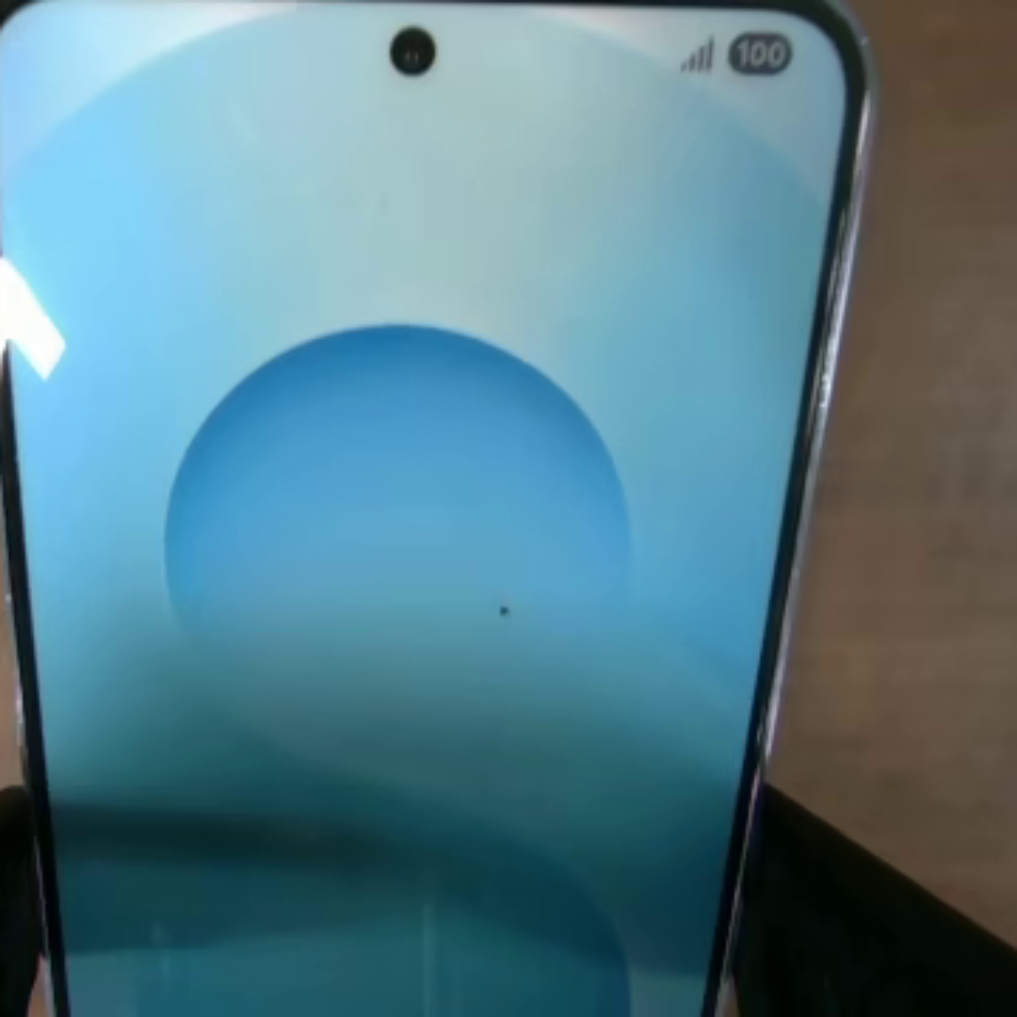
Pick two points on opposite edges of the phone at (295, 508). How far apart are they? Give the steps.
Physical span: about 6.8 cm
Edge pixels: (4, 508), (803, 508)
Apparent span = 803 - 4 = 799 px
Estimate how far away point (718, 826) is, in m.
0.086
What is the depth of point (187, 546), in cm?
7.7
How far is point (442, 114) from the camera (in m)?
0.067
